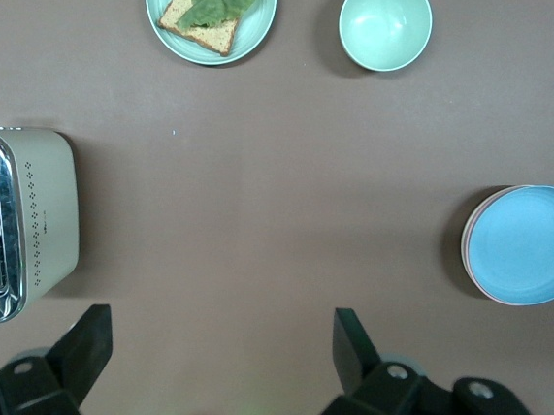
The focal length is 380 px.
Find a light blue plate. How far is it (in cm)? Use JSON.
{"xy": [507, 242], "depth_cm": 62.0}
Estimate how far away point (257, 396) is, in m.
0.676
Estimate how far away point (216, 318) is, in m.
0.657
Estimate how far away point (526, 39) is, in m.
0.591
